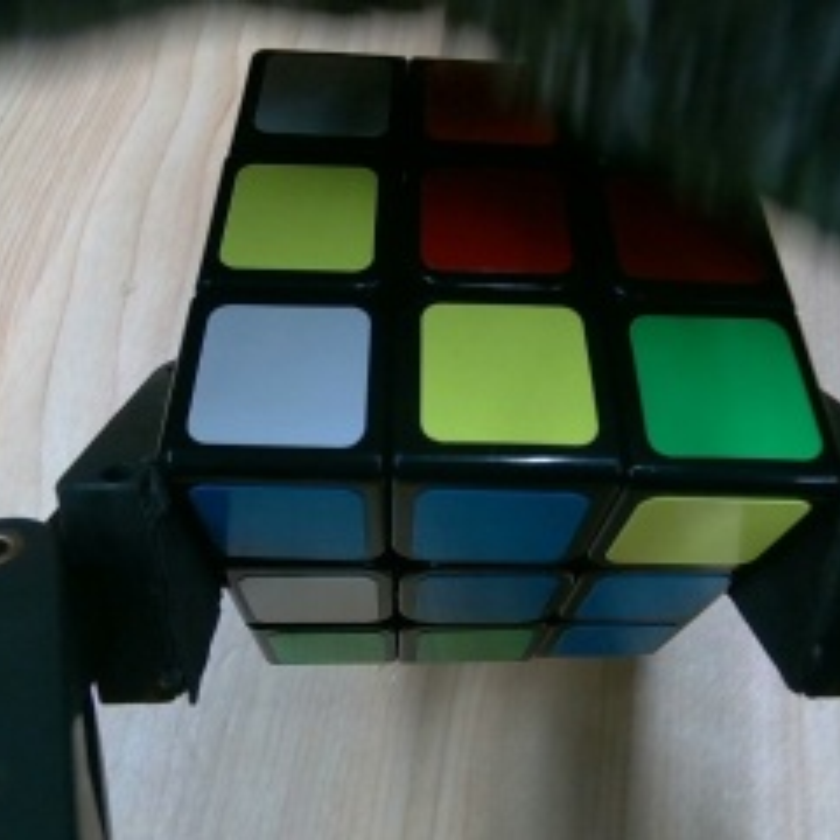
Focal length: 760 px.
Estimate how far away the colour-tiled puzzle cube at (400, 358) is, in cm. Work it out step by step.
Real size ≈ 6.4 cm
Edge pixels: (180, 358), (806, 358)
Apparent size = 806 − 180 = 626 px
Depth = focal length × real size ÷ apparent size = 760 × 6.4 ÷ 626 = 7.8 cm
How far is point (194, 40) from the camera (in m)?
0.234
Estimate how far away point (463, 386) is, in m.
0.075
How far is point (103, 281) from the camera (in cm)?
19.0
